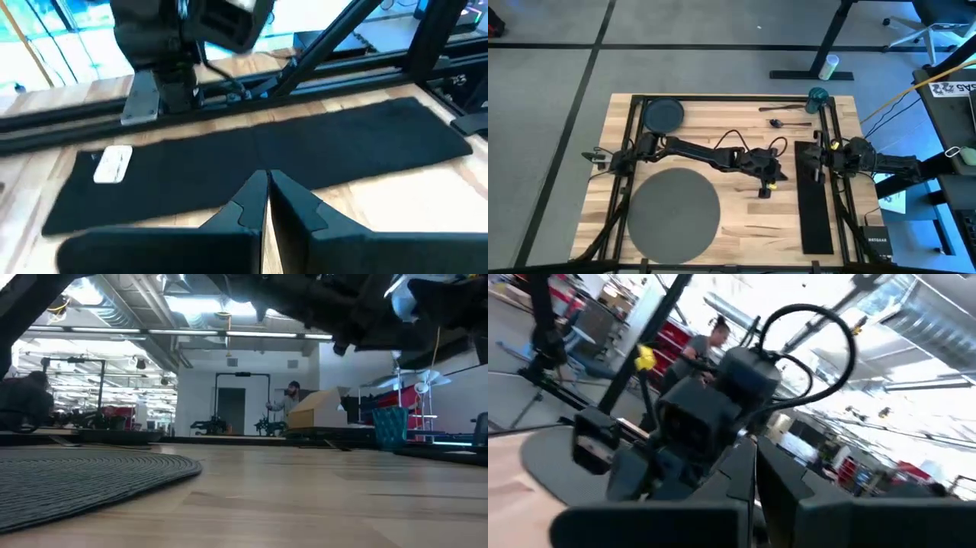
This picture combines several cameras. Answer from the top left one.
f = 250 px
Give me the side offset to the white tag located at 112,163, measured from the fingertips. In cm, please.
left by 18.1

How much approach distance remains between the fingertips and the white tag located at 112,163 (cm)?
18.9

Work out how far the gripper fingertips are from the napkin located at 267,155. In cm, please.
19.5

